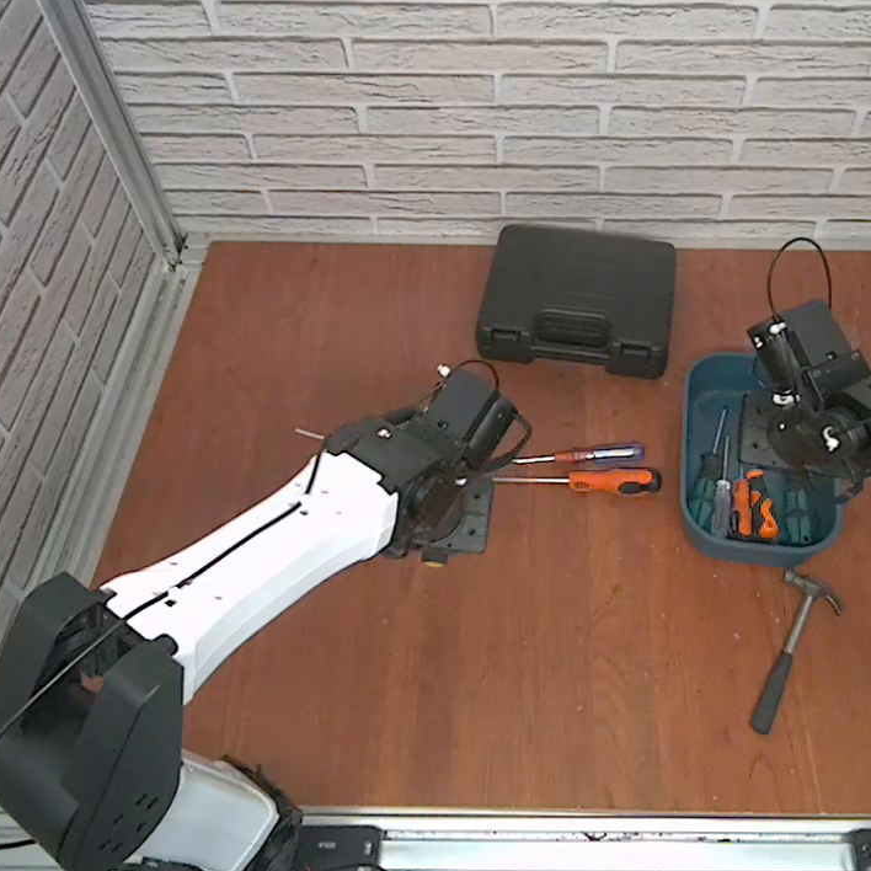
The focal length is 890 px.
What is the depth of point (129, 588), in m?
0.464
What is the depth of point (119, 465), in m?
1.035
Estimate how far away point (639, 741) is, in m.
0.828
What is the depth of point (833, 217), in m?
1.241
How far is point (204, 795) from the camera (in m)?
0.552
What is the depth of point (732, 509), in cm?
95.7
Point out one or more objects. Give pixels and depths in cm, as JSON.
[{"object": "claw hammer black handle", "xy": [767, 710], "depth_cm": 84.4}, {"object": "black plastic tool case", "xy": [532, 271], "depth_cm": 116.4}]
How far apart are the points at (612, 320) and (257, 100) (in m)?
0.512
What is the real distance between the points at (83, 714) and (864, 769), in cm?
66.9
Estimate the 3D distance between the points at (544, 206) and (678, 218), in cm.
18.9
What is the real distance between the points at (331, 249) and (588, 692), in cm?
68.5
